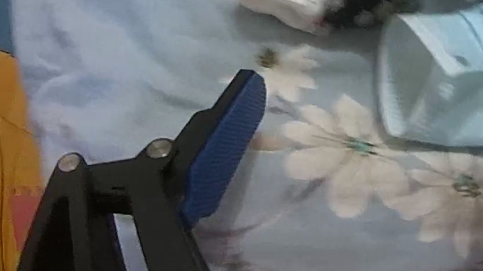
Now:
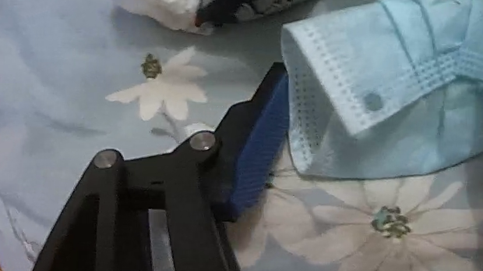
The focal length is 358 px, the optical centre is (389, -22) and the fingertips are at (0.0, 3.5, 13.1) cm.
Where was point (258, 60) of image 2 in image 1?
[368, 56]
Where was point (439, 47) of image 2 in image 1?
out of view
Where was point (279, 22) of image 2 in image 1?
[383, 29]
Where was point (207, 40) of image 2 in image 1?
[322, 39]
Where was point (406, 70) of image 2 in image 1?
out of view
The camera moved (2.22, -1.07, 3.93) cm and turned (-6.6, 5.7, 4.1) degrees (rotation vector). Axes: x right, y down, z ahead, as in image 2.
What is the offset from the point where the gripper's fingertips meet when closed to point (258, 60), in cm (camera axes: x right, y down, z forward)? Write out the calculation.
In image 1: (368, 56)
Lens distortion: too large to triangulate
Depth by eye ≈ 11.9 cm
Right of the camera ≈ -4.7 cm
Down from the camera ≈ 3.0 cm
From the fingertips = (right, down, depth) − fingertips = (-4.7, 3.0, 11.9) − (0.0, 3.5, 13.1) = (-4.7, -0.5, -1.2) cm
Between the fingers? maybe
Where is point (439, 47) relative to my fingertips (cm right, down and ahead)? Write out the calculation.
In image 1: out of view, so can't triangulate
Depth by eye ≈ 11.3 cm
Right of the camera = (x − centre x) × depth ÷ focal length = (439 − 389) × 11.3 ÷ 358 = 1.6 cm
Down from the camera = (y − centre y) × depth ÷ focal length = (47 − (-22)) × 11.3 ÷ 358 = 2.2 cm
From the fingertips = (right, down, depth) − fingertips = (1.6, 2.2, 11.3) − (0.0, 3.5, 13.1) = (1.6, -1.3, -1.8) cm
Between the fingers? maybe
